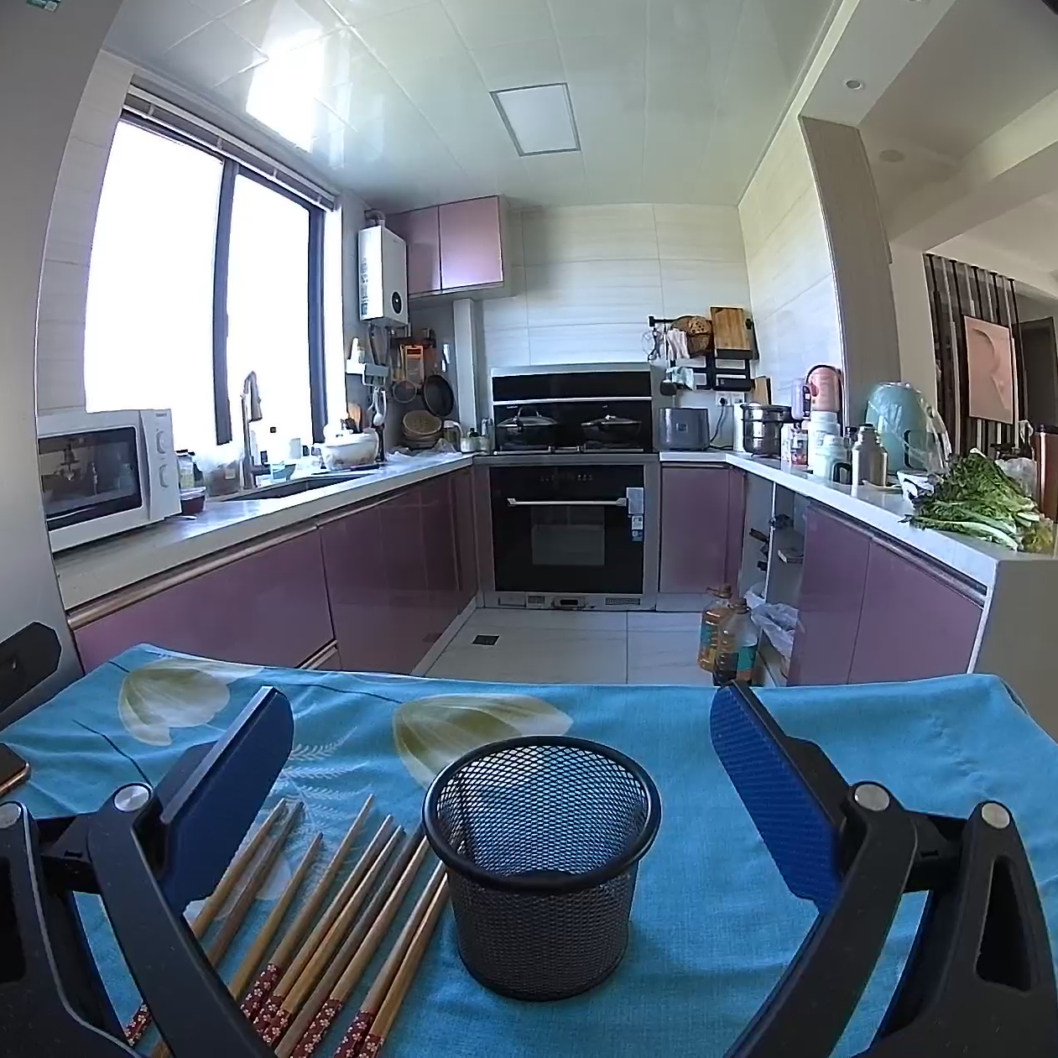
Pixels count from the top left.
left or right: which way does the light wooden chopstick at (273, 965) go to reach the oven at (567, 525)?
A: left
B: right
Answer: B
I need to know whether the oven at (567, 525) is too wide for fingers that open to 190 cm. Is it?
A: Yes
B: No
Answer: B
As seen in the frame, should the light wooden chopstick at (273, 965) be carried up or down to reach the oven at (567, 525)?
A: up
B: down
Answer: A
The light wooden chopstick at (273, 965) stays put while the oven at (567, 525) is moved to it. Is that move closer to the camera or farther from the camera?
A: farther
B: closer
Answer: B
